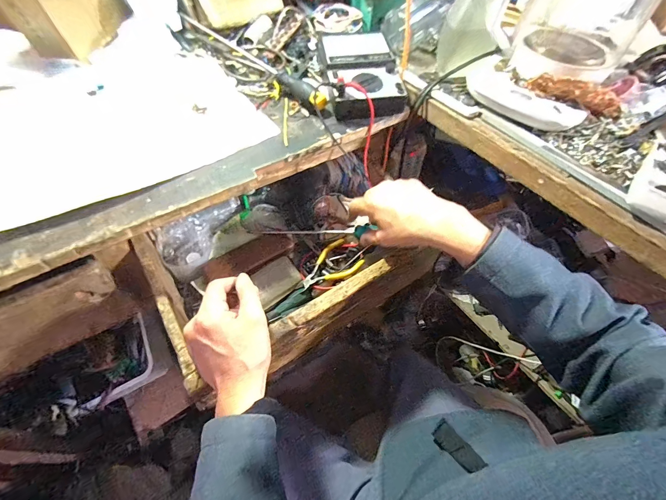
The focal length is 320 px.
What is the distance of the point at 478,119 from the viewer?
470mm

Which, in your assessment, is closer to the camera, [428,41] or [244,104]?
[244,104]

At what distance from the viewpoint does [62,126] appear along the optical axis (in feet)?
1.53

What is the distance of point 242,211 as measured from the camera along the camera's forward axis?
1.840ft

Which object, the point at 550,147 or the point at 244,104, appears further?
the point at 244,104

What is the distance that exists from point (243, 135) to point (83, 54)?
0.33 meters

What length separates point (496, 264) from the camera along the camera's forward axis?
13.72 inches

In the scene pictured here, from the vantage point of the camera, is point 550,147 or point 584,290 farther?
point 550,147

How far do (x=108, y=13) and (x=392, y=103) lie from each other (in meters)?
0.52

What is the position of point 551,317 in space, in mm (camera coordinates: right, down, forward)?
(231, 72, 337)

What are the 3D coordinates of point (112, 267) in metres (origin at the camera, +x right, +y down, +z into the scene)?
(-0.304, 0.024, 0.440)

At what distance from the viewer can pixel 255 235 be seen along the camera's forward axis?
54.8 cm

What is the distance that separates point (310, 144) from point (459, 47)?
29.8 cm

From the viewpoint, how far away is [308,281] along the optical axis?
1.654 feet

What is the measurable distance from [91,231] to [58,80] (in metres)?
0.33

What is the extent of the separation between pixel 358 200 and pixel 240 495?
332 millimetres

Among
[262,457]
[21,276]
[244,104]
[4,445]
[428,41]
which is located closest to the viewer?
[262,457]

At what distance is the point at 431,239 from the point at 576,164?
8.73 inches

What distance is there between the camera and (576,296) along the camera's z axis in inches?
13.07

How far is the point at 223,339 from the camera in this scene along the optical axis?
30.9 cm

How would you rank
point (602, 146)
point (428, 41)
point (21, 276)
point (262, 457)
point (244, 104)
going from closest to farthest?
point (262, 457)
point (21, 276)
point (602, 146)
point (244, 104)
point (428, 41)

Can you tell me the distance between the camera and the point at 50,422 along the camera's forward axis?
0.74 m

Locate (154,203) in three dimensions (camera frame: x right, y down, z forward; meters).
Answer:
(-0.214, -0.055, 0.382)
